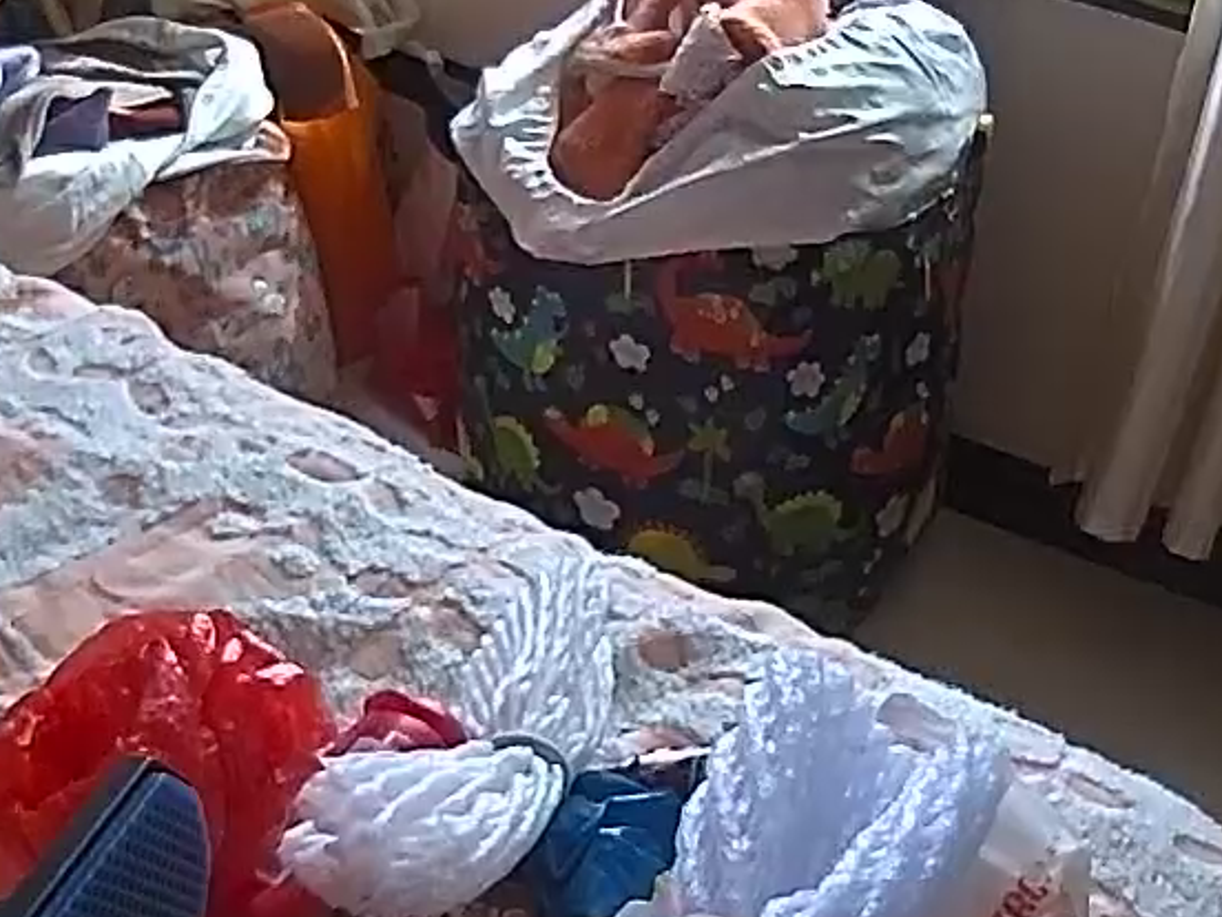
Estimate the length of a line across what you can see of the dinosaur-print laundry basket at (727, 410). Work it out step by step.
Real size ≈ 50.0 cm
Edge pixels: (459, 409), (949, 381)
Apparent size = sqrt((949 - 459)^2 + (409 - 381)^2) = 491 px
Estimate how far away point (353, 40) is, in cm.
165.6
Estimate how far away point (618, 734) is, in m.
0.39
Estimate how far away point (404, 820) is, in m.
0.26
